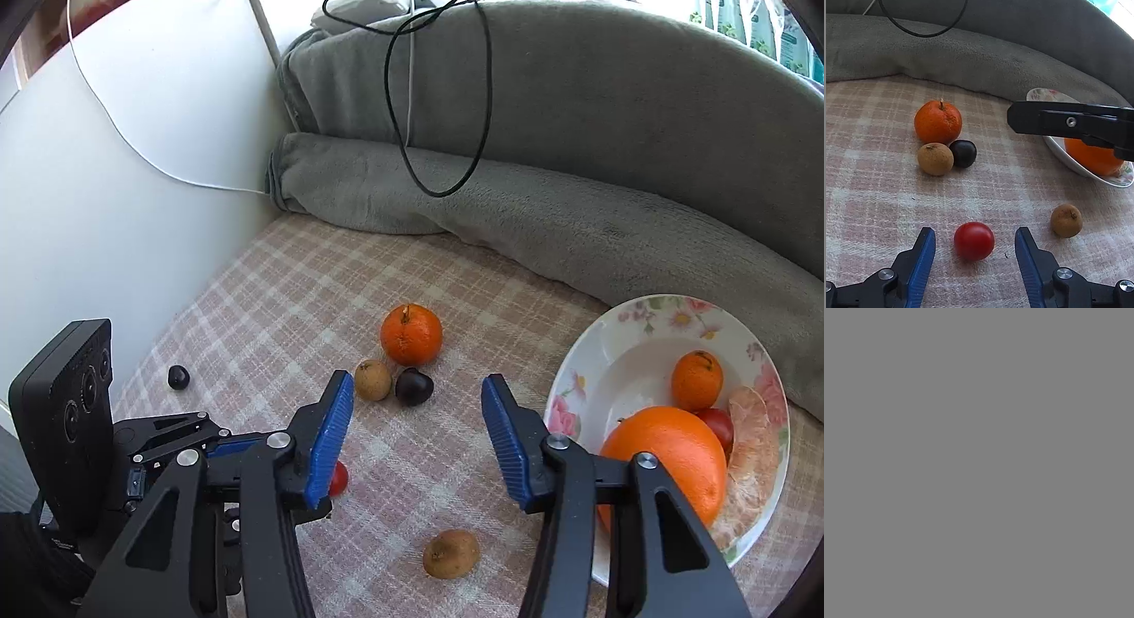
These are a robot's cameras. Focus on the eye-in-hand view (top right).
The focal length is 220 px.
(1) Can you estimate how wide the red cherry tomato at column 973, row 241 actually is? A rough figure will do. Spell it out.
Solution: one inch
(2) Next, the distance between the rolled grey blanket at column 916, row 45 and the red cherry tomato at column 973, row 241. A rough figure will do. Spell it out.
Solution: eight inches
